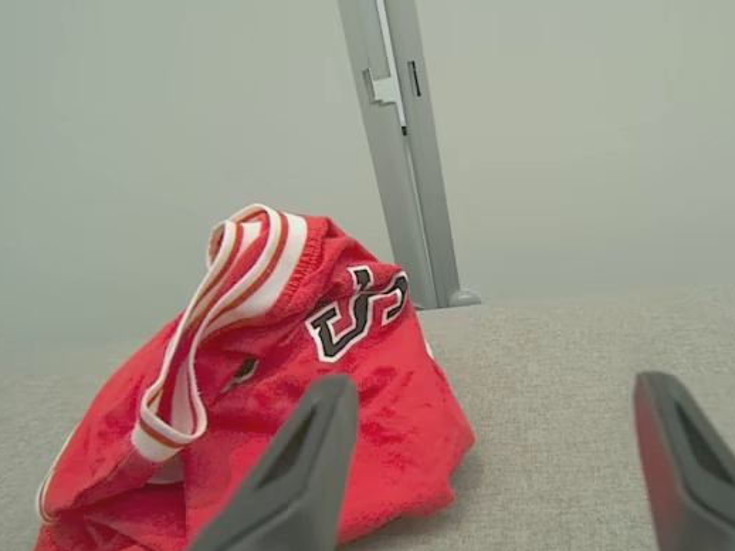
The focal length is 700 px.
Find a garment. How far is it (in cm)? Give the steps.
Location: (295, 314)
Edges: (45, 477), (419, 328)
Apparent size = sqrt((419 - 45)^2 + (477 - 328)^2) = 403 px
Physical size ≈ 17.2 cm
Distance = focal length * physical size / apparent size = 700 * 17.2 / 403 = 29.9 cm
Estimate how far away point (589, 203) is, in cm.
77.4
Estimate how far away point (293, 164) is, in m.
0.77
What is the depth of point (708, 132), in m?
0.73
